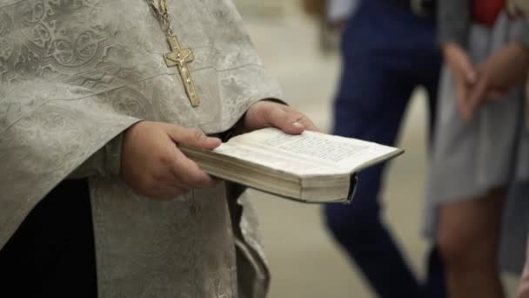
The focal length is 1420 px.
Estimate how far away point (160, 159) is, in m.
1.681
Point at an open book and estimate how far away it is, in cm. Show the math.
Position in the image: (293, 163)
Edge pixels: (182, 151), (401, 152)
Span in the image = √((401 - 182)² + (152 - 151)²) = 219 px
Actual span ≈ 25.6 cm
Depth = focal length · actual span / span in the image = 1420 · 25.6 / 219 = 166.0 cm
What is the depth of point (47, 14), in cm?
175.2
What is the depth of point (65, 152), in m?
1.722
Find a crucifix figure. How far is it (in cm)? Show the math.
Position in the image: (183, 67)
Edge pixels: (170, 36), (197, 105)
Span in the image = √((197 - 170)² + (105 - 36)²) = 74 px
Actual span ≈ 9.5 cm
Depth = focal length · actual span / span in the image = 1420 · 9.5 / 74 = 182.3 cm
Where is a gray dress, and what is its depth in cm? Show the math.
Position in the image: (475, 138)
Edge pixels: (431, 235), (503, 14)
Span in the image = √((503 - 431)² + (235 - 14)²) = 232 px
Actual span ≈ 48.0 cm
Depth = focal length · actual span / span in the image = 1420 · 48.0 / 232 = 293.8 cm
